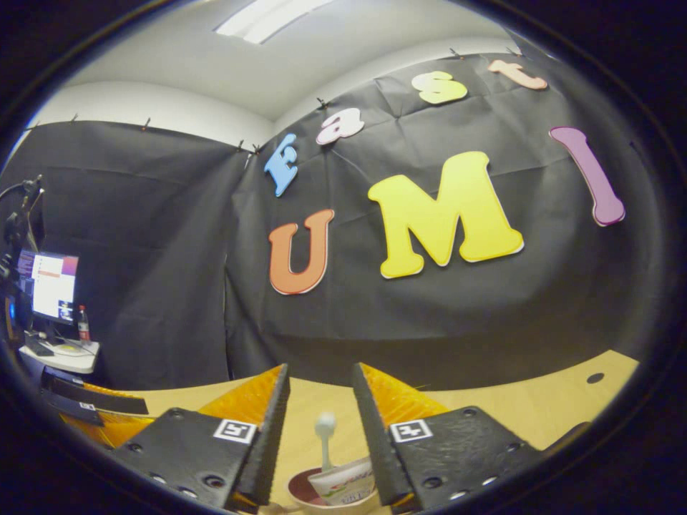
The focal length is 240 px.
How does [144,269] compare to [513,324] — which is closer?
[513,324]

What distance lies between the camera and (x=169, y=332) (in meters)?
0.756

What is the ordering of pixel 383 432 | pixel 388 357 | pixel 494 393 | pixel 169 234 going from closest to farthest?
pixel 383 432 → pixel 494 393 → pixel 388 357 → pixel 169 234

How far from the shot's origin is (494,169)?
0.449 meters

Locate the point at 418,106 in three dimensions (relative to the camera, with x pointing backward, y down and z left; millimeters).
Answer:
(-635, -634, -295)

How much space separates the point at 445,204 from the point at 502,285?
262mm

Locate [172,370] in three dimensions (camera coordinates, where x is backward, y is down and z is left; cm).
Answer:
(-68.4, 57.4, 74.8)

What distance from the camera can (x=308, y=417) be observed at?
386mm

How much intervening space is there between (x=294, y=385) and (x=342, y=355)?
203 millimetres

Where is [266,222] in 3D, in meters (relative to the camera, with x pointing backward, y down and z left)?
(-1.042, -0.190, 0.364)

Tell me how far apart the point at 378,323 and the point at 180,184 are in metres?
1.312

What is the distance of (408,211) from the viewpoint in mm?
586

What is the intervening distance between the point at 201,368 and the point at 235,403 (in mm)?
1072

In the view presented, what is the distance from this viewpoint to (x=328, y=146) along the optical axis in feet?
2.937

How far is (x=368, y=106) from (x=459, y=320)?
3.264 feet

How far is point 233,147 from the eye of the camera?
139.2 centimetres

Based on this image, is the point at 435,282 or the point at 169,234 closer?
the point at 435,282

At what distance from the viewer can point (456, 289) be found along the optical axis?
1.501 feet

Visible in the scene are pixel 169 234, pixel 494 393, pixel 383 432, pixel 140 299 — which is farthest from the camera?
pixel 169 234

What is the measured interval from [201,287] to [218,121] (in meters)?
1.880

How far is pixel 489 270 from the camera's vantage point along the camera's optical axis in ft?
1.382

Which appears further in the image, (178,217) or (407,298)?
(178,217)

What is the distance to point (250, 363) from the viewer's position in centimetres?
85.7
